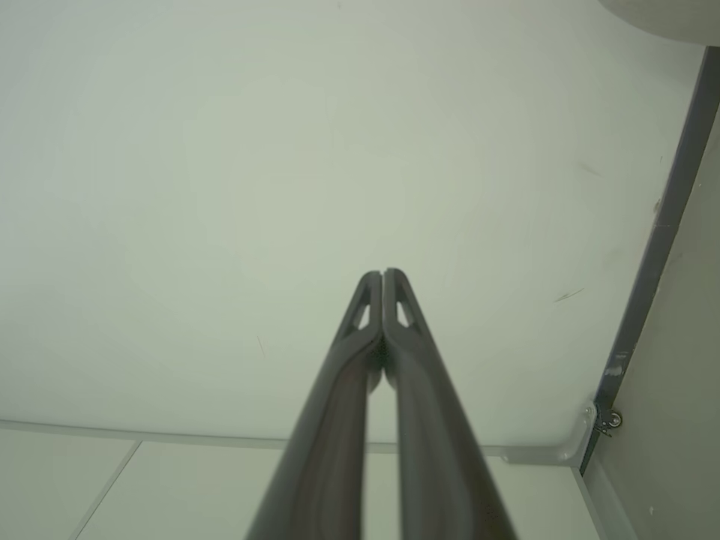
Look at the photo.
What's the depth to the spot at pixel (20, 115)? It's 0.679 m away.
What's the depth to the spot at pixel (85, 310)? It's 0.880 m away.
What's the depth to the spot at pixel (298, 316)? It's 0.866 m away.
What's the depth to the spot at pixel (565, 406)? It's 0.971 m away.
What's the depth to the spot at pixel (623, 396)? It's 0.889 m away.
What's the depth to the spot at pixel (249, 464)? It's 0.979 m away.
